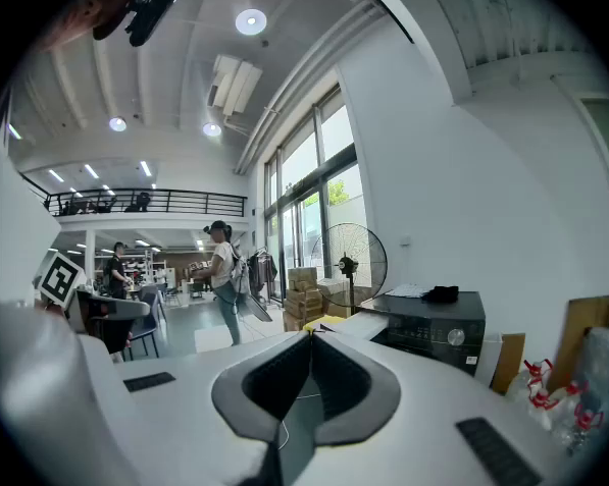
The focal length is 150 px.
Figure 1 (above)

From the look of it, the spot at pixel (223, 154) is 5.20 meters from the camera.
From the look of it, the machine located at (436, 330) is 0.42 meters from the camera.
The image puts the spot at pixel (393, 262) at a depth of 1.34 meters.
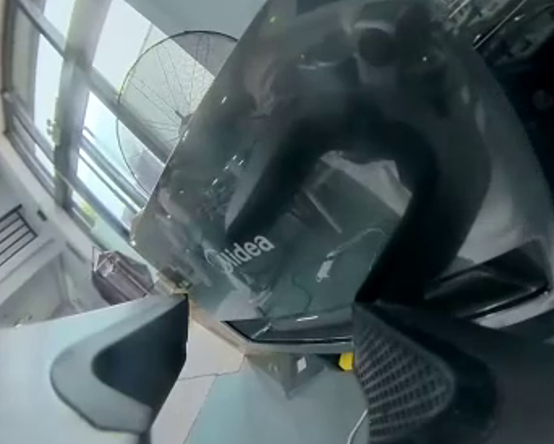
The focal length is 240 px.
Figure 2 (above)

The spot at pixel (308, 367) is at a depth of 1.07 meters.
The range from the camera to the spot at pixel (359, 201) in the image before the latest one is 2.07 meters.
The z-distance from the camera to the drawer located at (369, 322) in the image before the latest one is 0.62 meters.
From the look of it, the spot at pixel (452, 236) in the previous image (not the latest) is 0.91 meters from the camera.
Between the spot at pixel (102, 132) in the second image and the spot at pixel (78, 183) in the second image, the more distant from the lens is the spot at pixel (78, 183) in the second image.
